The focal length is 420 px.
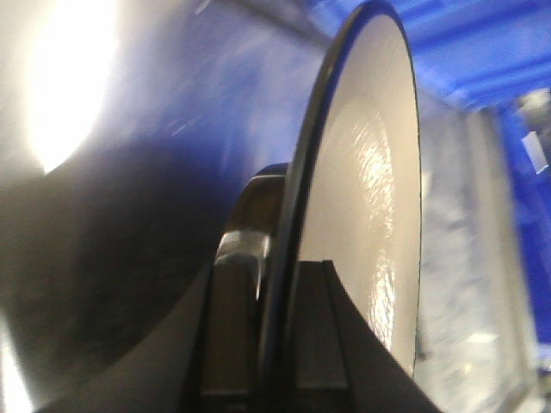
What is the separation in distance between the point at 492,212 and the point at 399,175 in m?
0.469

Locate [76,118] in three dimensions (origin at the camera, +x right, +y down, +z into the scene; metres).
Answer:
(-0.078, -0.029, 0.177)

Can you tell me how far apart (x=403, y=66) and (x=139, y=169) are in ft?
0.416

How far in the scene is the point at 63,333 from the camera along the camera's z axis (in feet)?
0.532

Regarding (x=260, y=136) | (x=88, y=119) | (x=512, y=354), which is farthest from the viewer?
(x=512, y=354)

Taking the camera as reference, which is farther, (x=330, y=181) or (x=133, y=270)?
(x=133, y=270)

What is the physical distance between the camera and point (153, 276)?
0.679 ft

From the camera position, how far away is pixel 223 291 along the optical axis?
0.314 ft

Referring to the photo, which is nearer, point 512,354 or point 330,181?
point 330,181

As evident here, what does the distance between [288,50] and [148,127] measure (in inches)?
5.29

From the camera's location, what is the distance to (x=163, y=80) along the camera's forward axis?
21.1cm

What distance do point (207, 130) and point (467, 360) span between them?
15.31 inches

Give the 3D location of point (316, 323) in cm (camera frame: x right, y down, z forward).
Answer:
(1.0, 2.7, 8.4)

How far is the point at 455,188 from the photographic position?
0.504 m

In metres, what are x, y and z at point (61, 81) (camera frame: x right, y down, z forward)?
(-0.083, -0.044, 0.175)

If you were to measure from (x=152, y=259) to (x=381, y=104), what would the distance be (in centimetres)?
12.8

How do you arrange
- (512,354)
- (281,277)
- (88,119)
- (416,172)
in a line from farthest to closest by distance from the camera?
(512,354) → (416,172) → (88,119) → (281,277)

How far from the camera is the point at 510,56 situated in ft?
1.335

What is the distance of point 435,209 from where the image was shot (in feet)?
1.471

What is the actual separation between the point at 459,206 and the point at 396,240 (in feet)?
1.039

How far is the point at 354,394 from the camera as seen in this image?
0.216 feet

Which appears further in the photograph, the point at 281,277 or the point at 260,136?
the point at 260,136

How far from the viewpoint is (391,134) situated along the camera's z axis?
0.200 metres
